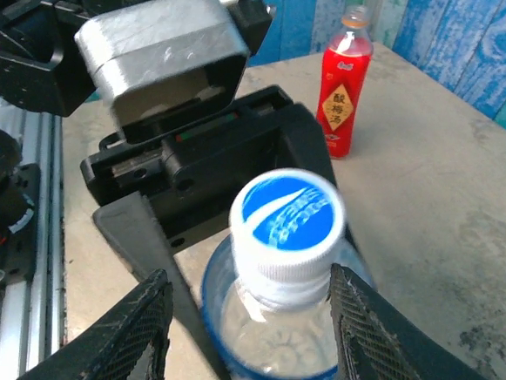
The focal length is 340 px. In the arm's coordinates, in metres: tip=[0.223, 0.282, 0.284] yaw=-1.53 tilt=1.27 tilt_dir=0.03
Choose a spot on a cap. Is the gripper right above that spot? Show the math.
Cap: pixel (286, 214)
Where the gripper would land: (251, 285)
Error right in the picture ≈ 0.009 m
Error up in the picture ≈ 0.010 m
Picture right, in the arm's axes = (cos(yaw), sin(yaw)) = (cos(-1.53), sin(-1.53)) = (0.041, -0.999)
Picture up, in the arm's axes = (-sin(yaw), cos(yaw)) = (0.999, 0.041)
Move = error right · picture right + error up · picture up = 0.009 · (0.041, -0.999) + 0.010 · (0.999, 0.041) = (0.010, -0.009) m
Goal = tip + move = (0.223, 0.282) + (0.010, -0.009) = (0.233, 0.273) m
Length of the move = √(0.010² + (-0.009)²) = 0.013 m
Lined up (within 0.02 m)? 0.013 < 0.02, so yes
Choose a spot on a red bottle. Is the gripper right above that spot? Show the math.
Red bottle: pixel (347, 57)
Where the gripper would land: (251, 285)
Error right in the picture ≈ 0.118 m
Error up in the picture ≈ 0.339 m
Picture right, in the arm's axes = (cos(yaw), sin(yaw)) = (cos(-1.53), sin(-1.53)) = (0.041, -0.999)
Picture up, in the arm's axes = (-sin(yaw), cos(yaw)) = (0.999, 0.041)
Move = error right · picture right + error up · picture up = 0.118 · (0.041, -0.999) + 0.339 · (0.999, 0.041) = (0.343, -0.104) m
Goal = tip + move = (0.223, 0.282) + (0.343, -0.104) = (0.566, 0.178) m
Length of the move = √(0.343² + (-0.104)²) = 0.358 m
Lined up (within 0.02 m)? 0.358 ≥ 0.02, so no
